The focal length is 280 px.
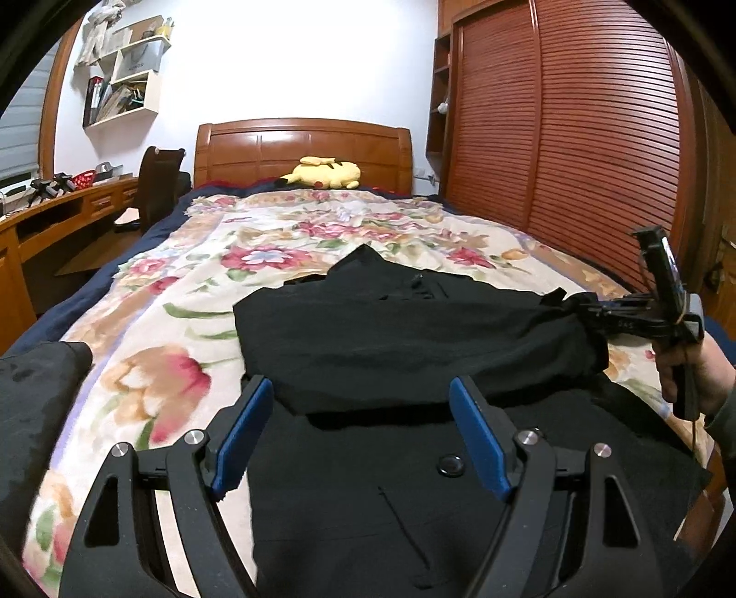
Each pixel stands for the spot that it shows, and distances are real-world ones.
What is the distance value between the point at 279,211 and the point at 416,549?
1.10m

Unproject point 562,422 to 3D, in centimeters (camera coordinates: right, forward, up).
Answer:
(18.9, 20.2, -10.6)

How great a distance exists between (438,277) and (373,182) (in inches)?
52.98

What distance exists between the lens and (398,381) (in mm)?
215

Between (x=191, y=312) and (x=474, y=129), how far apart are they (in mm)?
1457

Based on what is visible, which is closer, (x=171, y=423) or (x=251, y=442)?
(x=251, y=442)

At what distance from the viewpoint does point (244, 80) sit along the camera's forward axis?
1144 mm

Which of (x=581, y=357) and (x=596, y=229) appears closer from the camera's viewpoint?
(x=581, y=357)

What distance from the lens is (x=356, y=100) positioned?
1.40 m

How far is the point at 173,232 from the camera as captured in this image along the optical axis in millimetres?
737

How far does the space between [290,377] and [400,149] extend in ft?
5.77

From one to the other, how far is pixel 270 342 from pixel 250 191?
4.032ft

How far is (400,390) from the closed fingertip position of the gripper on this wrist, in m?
0.09

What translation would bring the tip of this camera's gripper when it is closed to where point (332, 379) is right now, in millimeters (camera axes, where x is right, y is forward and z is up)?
(-22, 86, -20)

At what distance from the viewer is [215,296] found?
0.39 meters

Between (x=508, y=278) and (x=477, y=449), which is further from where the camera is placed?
(x=508, y=278)

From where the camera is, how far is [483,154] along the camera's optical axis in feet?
3.71

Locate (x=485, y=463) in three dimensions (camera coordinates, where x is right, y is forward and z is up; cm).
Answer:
(3.8, 7.1, -4.7)

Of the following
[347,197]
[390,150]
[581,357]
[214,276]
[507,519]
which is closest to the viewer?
[507,519]

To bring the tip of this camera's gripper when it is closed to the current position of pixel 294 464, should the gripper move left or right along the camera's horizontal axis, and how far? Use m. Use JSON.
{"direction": "left", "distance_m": 0.047}

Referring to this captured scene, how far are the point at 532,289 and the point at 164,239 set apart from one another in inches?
38.24

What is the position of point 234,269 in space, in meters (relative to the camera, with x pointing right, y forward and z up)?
(-0.232, 0.479, 0.073)

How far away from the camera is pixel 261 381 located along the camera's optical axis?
0.10 metres

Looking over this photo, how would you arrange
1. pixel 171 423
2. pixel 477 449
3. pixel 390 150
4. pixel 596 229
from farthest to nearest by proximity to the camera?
pixel 390 150
pixel 596 229
pixel 171 423
pixel 477 449

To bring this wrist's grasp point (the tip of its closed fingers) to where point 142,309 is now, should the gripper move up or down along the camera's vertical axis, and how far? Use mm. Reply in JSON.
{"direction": "up", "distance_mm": 34}

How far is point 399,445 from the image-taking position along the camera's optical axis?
19.8 cm

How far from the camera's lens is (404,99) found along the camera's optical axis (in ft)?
4.80
